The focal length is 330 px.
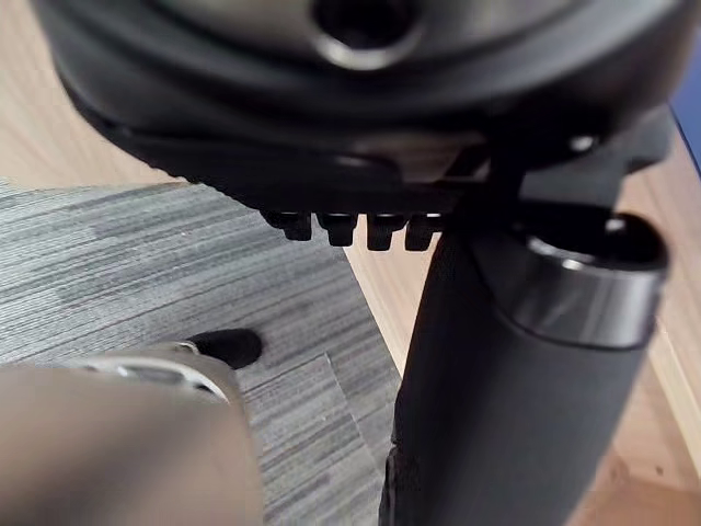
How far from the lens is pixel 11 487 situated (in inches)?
4.05

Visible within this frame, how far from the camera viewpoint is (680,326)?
0.215 metres

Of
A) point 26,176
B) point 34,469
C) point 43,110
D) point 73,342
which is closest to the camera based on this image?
point 34,469

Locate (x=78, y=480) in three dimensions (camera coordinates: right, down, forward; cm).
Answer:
(-10.4, 7.2, 11.7)

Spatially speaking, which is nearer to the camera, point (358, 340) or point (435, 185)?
point (435, 185)

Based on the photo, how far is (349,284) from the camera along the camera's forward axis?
0.622m

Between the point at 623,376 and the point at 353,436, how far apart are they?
0.601m

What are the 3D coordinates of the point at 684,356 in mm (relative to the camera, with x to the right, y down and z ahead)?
(211, 50, 213)

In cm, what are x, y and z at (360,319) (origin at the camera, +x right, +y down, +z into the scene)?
(-0.7, 7.4, 61.8)

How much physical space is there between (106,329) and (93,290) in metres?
0.061

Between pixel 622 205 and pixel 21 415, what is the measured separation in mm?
335

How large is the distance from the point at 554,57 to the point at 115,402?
0.207 meters

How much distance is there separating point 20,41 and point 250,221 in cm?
35.9

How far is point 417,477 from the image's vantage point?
6.5 cm

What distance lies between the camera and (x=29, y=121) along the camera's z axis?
314 millimetres

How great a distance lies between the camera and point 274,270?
580 mm

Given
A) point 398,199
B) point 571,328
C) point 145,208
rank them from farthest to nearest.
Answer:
point 145,208 → point 398,199 → point 571,328

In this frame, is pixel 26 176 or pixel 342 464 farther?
pixel 342 464

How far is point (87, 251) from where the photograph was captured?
494mm

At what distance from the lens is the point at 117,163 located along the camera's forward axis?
1.387 feet

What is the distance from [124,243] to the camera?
0.512m

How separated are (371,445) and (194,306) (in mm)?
389

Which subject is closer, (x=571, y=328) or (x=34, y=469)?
(x=571, y=328)
